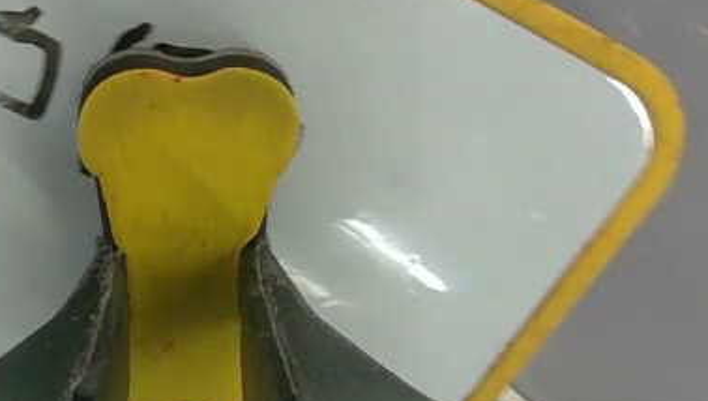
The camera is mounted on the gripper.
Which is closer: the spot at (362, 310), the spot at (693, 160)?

Comparing the spot at (362, 310) with the spot at (693, 160), the nearer to the camera is the spot at (362, 310).

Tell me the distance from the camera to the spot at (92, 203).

The estimated depth of the spot at (92, 203) from the camera is 161 millimetres.

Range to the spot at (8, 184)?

The spot at (8, 184) lies at roughly 157 millimetres from the camera.

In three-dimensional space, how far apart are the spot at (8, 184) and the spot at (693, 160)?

A straight line from the spot at (8, 184) to the spot at (693, 160) would be 170 millimetres long.

